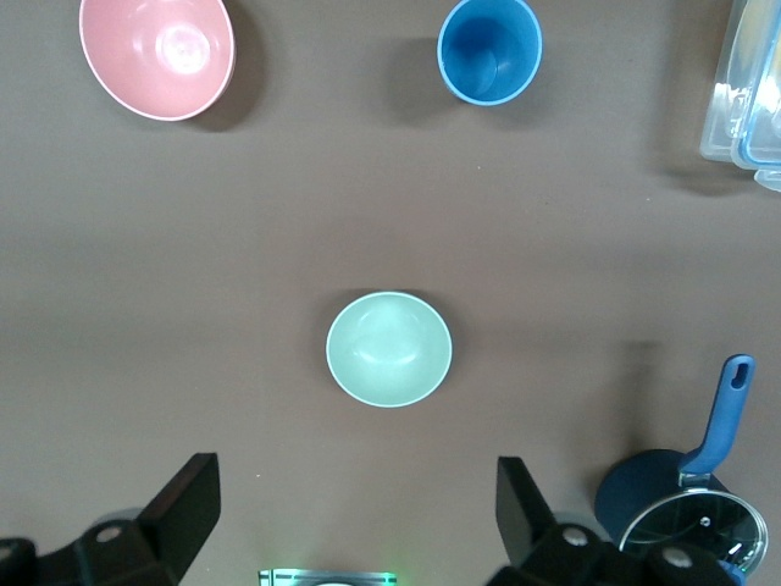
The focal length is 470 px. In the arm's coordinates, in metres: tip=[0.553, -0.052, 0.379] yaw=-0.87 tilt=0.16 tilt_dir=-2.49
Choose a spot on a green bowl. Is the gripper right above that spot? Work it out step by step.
Green bowl: pixel (388, 347)
Going straight down, the gripper lands at: (382, 253)
Gap right in the image: about 0.006 m
Gap up in the image: about -0.110 m
Image right, in the arm's axes = (cos(yaw), sin(yaw)) = (cos(-0.87), sin(-0.87)) = (0.645, -0.764)
Image up, in the arm's axes = (-sin(yaw), cos(yaw)) = (0.764, 0.645)
Move = gap right * image right + gap up * image up = 0.006 * (0.645, -0.764) + (-0.110) * (0.764, 0.645) = (-0.080, -0.076) m
New position = tip + move = (0.553, -0.052) + (-0.080, -0.076) = (0.473, -0.128) m
Distance to move = sqrt((-0.080)^2 + (-0.076)^2) = 0.110 m
Lined up (within 0.02 m)? 0.110 >= 0.02, so no
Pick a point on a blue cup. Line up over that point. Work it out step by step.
Blue cup: pixel (489, 48)
Going straight down, the gripper lands at: (382, 253)
Gap right in the image: about 0.109 m
Gap up in the image: about 0.209 m
Image right, in the arm's axes = (cos(yaw), sin(yaw)) = (cos(-0.87), sin(-0.87)) = (0.645, -0.764)
Image up, in the arm's axes = (-sin(yaw), cos(yaw)) = (0.764, 0.645)
Move = gap right * image right + gap up * image up = 0.109 * (0.645, -0.764) + 0.209 * (0.764, 0.645) = (0.230, 0.052) m
New position = tip + move = (0.553, -0.052) + (0.230, 0.052) = (0.783, 0.000) m
Distance to move = sqrt(0.230^2 + 0.052^2) = 0.236 m
Already lined up (within 0.02 m)? 0.236 >= 0.02, so no
